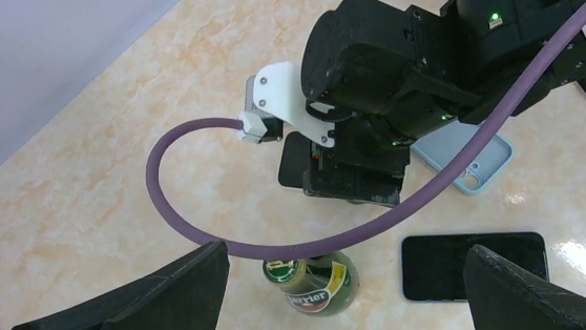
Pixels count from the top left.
The gripper's remaining advance to be level with the green bottle at pixel (319,286) is 0.08 metres.
The Euclidean distance from the gripper fingertips to the phone at pixel (434,260) is 0.31 metres.
Relative to the jaws, the side-to-side position of the green bottle at pixel (319,286) is 0.02 metres left.
